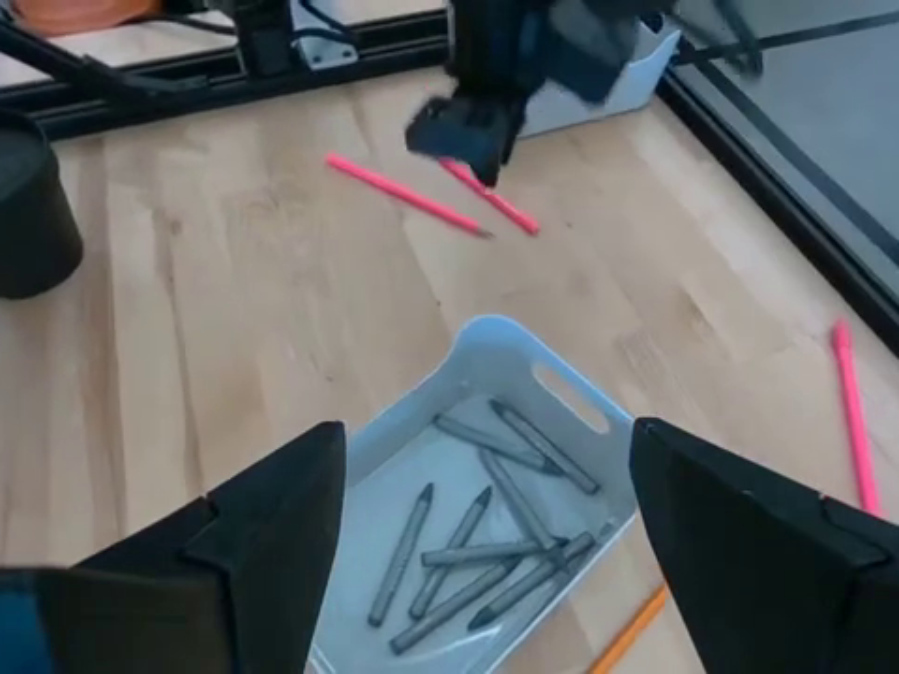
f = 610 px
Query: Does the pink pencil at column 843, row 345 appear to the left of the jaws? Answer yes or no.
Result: no
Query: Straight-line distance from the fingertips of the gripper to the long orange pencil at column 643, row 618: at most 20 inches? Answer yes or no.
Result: yes
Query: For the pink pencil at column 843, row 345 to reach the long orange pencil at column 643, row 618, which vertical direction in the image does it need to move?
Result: down
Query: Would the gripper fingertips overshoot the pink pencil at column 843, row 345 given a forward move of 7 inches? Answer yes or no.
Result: no
